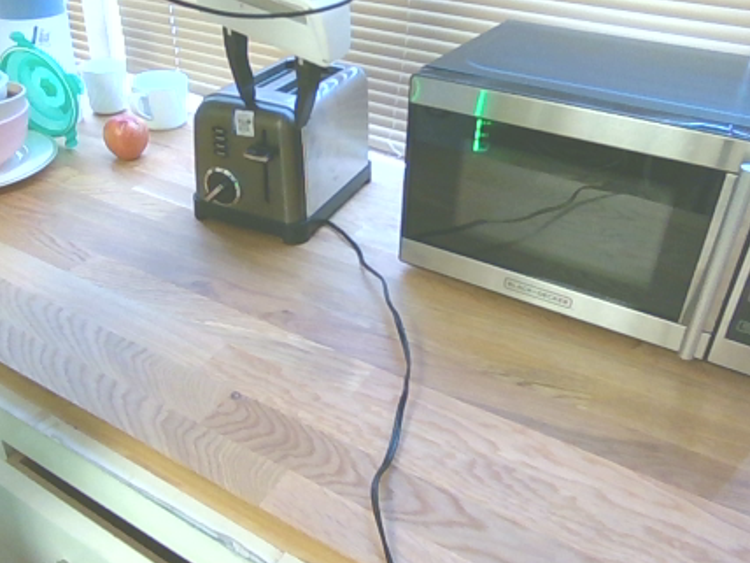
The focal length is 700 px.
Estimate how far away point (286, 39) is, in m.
0.720
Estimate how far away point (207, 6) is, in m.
0.773
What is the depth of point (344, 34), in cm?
68.6
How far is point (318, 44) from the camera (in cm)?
69.4
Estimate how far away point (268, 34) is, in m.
0.733
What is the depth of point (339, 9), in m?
0.670
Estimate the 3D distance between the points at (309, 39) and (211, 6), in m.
0.143
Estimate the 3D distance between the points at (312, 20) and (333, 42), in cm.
3.1
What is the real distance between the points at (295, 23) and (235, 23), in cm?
9.2
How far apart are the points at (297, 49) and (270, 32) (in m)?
0.036
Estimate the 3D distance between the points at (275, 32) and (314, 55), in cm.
5.2
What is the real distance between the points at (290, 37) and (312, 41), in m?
0.032
